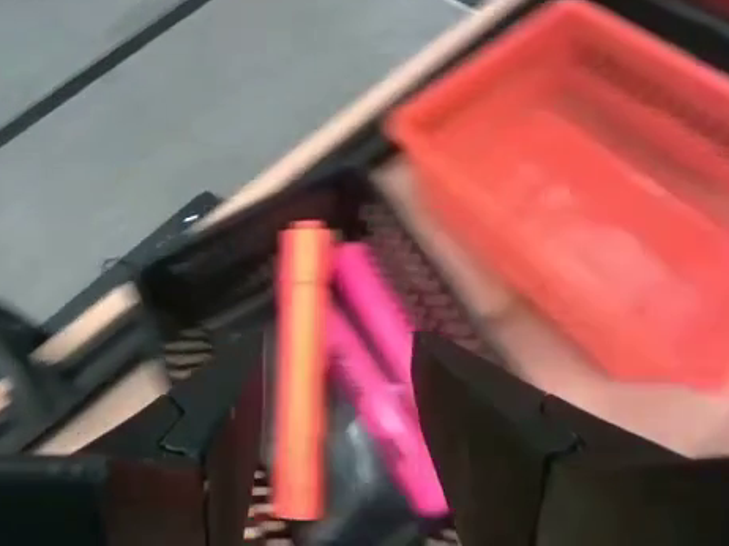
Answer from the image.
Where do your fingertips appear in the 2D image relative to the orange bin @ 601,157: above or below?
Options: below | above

below

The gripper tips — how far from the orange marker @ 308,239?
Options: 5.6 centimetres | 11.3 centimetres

11.3 centimetres

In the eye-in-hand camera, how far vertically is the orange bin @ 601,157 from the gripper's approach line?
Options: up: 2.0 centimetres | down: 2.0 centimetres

up: 2.0 centimetres

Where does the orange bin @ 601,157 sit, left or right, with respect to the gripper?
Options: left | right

right

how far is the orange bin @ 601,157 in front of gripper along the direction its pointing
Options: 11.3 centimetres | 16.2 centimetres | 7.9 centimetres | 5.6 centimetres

16.2 centimetres

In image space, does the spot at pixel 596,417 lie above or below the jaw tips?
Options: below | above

below

